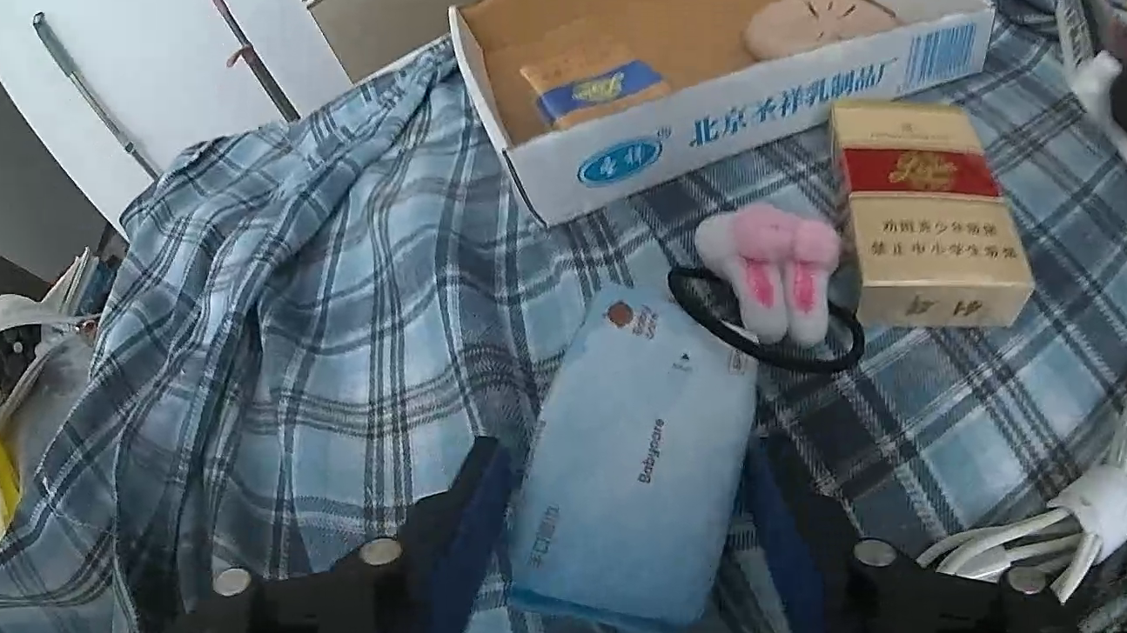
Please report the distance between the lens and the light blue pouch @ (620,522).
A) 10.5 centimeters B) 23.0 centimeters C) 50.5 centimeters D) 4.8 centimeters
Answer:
A) 10.5 centimeters
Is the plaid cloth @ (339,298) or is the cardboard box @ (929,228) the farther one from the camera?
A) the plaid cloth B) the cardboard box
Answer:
A) the plaid cloth
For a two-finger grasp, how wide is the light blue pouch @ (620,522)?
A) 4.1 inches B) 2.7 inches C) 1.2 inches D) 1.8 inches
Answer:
D) 1.8 inches
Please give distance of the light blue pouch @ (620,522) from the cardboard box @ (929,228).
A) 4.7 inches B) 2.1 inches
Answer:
A) 4.7 inches
